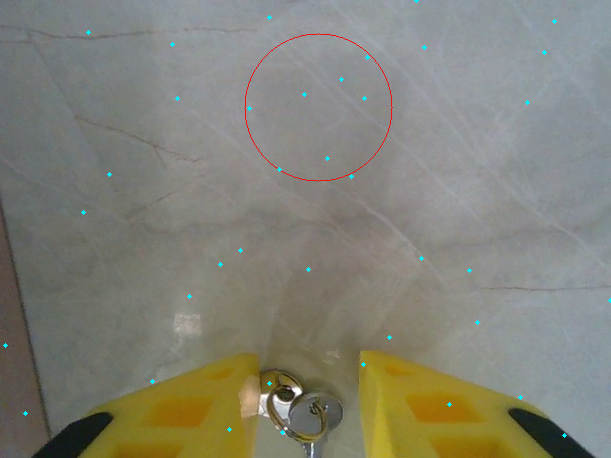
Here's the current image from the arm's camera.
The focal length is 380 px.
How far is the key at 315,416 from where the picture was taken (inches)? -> 3.7 inches
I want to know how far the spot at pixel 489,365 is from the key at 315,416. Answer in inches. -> 1.7 inches
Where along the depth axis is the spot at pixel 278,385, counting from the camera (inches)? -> 3.7 inches
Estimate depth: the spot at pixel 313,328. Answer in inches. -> 3.5 inches
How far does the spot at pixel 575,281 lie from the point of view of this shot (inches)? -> 3.2 inches
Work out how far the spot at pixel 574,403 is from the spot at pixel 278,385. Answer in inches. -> 2.9 inches
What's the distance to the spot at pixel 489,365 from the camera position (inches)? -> 3.5 inches
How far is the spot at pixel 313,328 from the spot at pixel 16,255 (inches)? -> 2.9 inches
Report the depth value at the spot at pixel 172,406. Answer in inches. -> 2.8 inches
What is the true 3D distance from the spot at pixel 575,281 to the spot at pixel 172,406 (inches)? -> 3.5 inches
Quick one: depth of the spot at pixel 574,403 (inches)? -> 3.6 inches
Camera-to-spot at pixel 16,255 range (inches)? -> 3.5 inches
